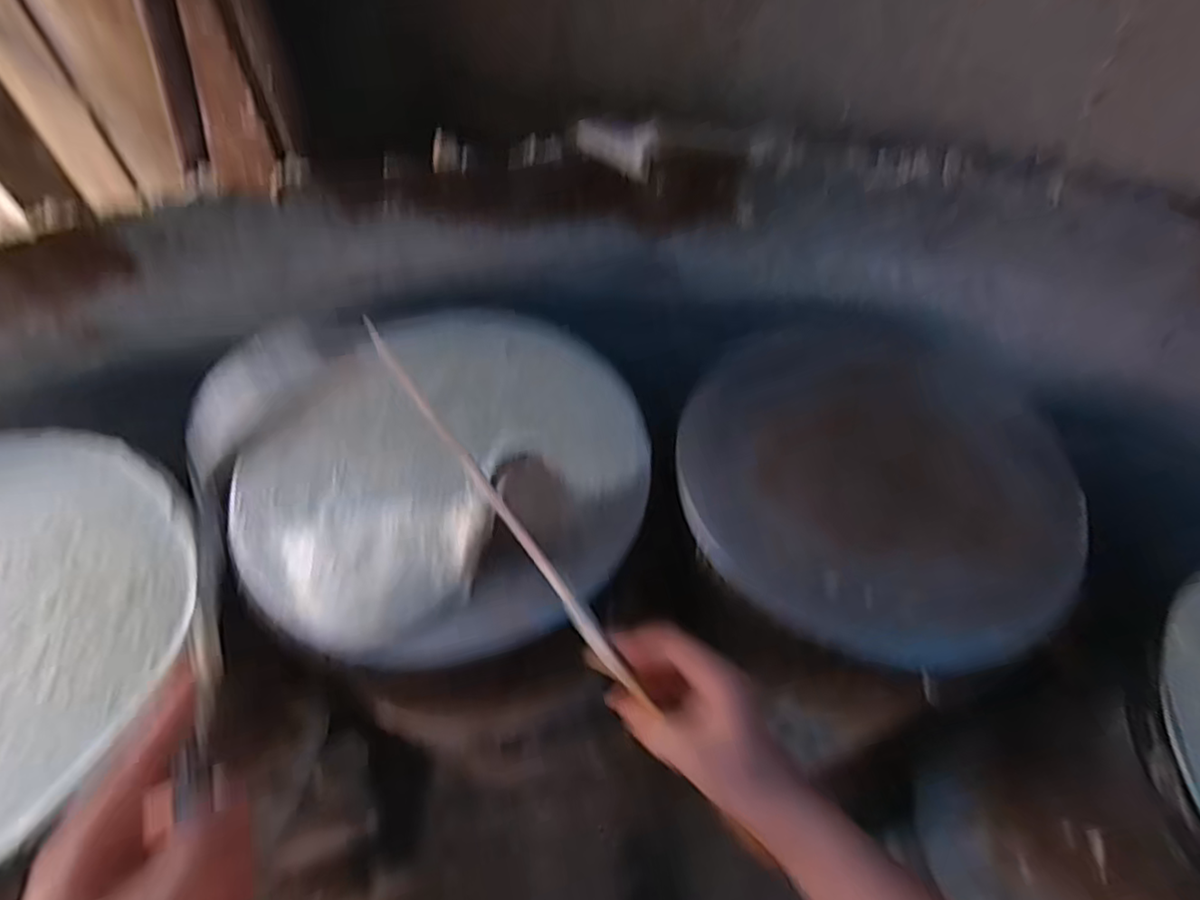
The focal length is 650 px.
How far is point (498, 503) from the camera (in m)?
0.448
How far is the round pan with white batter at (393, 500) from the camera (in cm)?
59.6
